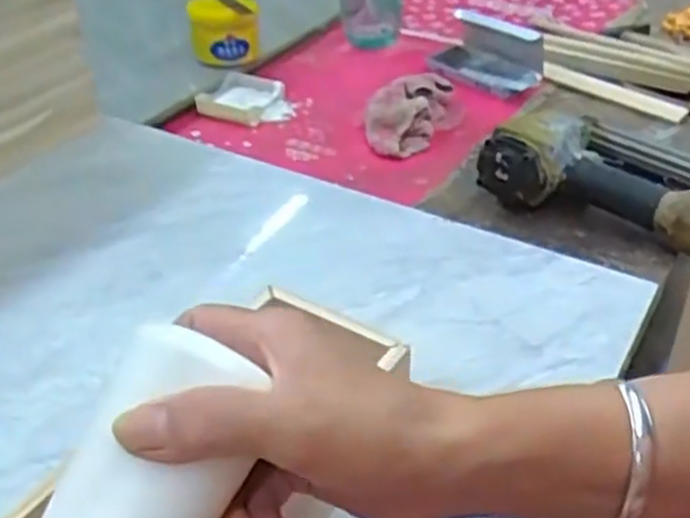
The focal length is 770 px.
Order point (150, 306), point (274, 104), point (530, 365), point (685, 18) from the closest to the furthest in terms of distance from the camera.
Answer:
point (530, 365), point (150, 306), point (274, 104), point (685, 18)

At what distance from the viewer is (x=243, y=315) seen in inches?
12.26

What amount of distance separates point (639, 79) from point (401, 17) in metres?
0.36

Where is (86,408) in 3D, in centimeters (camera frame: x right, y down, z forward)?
(-15.6, 9.0, 46.9)

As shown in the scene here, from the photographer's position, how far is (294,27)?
51.26 inches

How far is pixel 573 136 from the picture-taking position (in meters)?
0.66

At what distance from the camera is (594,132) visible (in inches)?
27.85

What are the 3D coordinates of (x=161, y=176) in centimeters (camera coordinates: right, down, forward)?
(-16.5, -7.4, 69.8)

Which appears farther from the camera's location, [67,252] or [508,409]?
[67,252]

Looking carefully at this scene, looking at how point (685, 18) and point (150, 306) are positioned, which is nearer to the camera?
point (150, 306)

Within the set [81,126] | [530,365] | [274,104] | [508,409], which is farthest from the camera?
[274,104]

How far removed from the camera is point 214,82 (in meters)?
0.88

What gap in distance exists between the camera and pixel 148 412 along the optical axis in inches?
9.91

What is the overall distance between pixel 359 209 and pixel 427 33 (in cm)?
45.9

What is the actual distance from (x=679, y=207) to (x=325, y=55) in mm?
529

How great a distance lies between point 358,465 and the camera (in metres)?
0.26

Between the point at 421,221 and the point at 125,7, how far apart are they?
0.58 meters

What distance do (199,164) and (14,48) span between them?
190 mm

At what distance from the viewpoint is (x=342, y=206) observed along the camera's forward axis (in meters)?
0.64

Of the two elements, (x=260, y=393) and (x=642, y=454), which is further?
(x=642, y=454)

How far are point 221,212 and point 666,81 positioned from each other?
0.51m

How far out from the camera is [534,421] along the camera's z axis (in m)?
0.29

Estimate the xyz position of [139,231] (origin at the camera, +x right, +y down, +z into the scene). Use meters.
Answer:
(-0.167, -0.023, 0.631)
